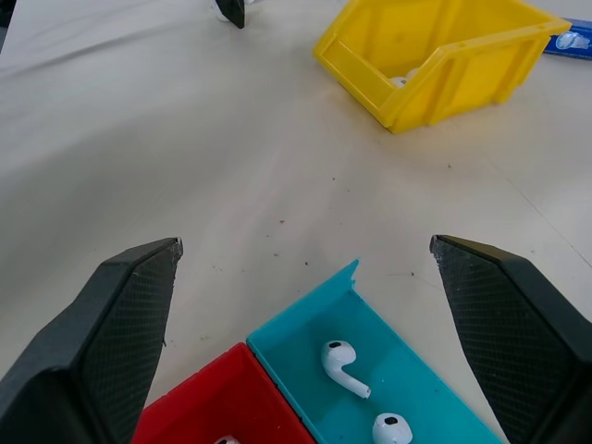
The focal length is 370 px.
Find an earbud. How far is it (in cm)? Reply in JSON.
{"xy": [391, 429], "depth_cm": 15.9}
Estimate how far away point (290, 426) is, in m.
0.152
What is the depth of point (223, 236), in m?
0.248
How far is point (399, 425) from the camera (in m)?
0.161
